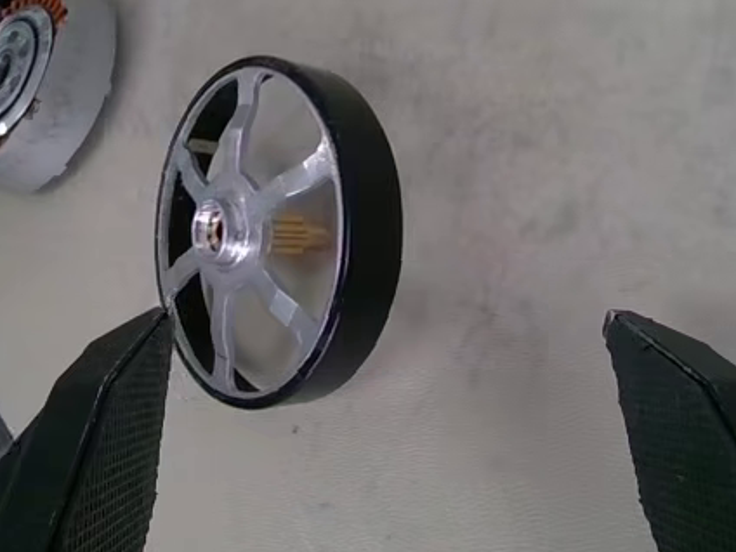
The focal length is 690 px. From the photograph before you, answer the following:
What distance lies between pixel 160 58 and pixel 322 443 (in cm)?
14.7

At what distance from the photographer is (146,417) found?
0.295ft

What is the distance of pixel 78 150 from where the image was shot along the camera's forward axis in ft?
0.812

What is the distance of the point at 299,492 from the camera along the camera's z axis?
161 millimetres

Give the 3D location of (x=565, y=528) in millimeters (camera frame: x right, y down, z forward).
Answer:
(35, 45, 128)

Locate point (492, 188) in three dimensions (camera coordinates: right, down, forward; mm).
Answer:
(27, -19, 151)

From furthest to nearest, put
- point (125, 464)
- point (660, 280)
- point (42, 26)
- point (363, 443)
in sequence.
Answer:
point (42, 26)
point (363, 443)
point (660, 280)
point (125, 464)

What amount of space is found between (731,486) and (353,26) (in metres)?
0.147

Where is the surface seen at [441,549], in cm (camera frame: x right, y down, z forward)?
(1.4, 5.4, 14.0)

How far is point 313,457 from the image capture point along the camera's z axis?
6.33 inches

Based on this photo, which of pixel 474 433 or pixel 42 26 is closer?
pixel 474 433

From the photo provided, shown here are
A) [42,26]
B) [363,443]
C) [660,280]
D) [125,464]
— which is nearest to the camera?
[125,464]

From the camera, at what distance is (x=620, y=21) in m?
0.142

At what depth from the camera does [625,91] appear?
0.138m

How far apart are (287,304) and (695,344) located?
8.2cm

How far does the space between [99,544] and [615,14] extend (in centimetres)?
13.4

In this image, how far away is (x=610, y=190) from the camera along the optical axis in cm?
13.6

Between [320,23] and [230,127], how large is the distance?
0.159 ft

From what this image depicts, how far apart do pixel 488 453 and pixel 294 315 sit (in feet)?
0.157

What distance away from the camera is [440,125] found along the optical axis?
16.2 centimetres

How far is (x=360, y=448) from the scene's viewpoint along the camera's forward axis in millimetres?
155

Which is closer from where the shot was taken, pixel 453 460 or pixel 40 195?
pixel 453 460

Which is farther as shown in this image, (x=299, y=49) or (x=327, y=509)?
(x=299, y=49)
